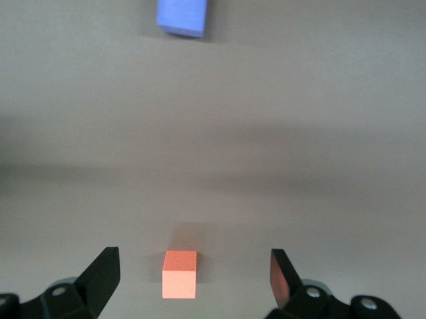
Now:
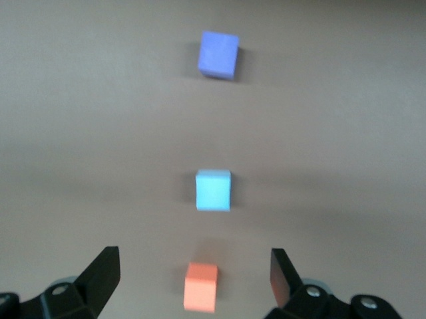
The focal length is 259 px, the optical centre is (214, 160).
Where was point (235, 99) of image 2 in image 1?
[206, 63]
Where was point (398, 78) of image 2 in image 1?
[393, 32]
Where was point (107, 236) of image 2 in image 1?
[68, 230]
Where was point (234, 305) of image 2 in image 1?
[216, 287]
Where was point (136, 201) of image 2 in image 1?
[97, 188]
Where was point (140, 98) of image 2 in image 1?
[88, 64]
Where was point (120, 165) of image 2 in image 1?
[72, 148]
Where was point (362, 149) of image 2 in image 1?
[350, 118]
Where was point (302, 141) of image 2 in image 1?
[285, 111]
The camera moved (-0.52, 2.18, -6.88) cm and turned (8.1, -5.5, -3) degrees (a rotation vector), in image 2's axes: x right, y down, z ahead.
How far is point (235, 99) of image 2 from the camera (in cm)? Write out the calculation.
Same point in image 1: (206, 63)
Lens distortion: small
Without the rotation = (206, 63) rotated by (-8.1, 5.5, 3) degrees = (235, 103)
Parallax in y = 103 - 99 = 4 px, too small to triangulate
Estimated depth: about 48.8 cm
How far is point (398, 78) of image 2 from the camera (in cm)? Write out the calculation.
Same point in image 1: (393, 32)
Lens distortion: small
Without the rotation = (393, 32) rotated by (-8.1, 5.5, 3) degrees = (426, 77)
Parallax in x = 426 - 398 = 28 px
Pixels from centre = 426 - 214 = 212 px
Depth = (focal length * move right - pixels from centre * move ahead) / parallax = (259 * (-0.52) - 212 * (-6.88)) / 28 = (-134.68 - (-1458.56)) / 28 = 1323.88 / 28 = 47.3 cm
